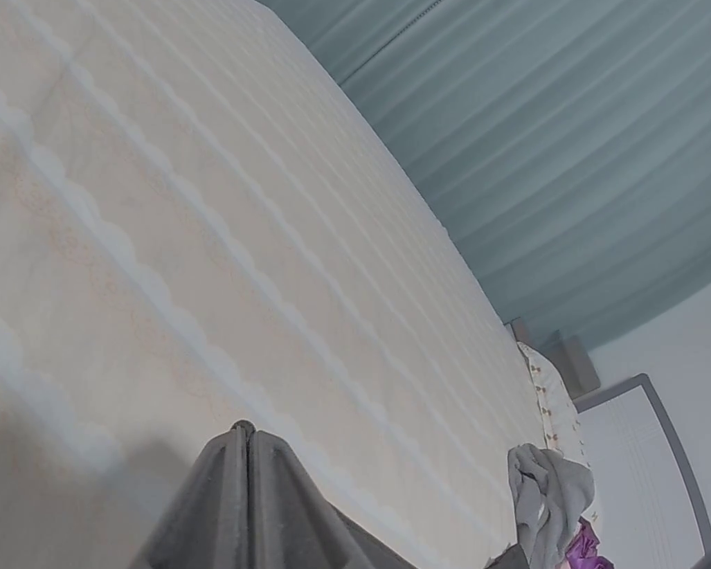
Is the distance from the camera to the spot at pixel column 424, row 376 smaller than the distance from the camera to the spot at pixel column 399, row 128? yes
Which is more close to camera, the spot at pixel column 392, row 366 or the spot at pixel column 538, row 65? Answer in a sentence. The spot at pixel column 392, row 366 is nearer.
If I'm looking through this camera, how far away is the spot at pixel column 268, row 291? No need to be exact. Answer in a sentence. I'd estimate 10 inches.
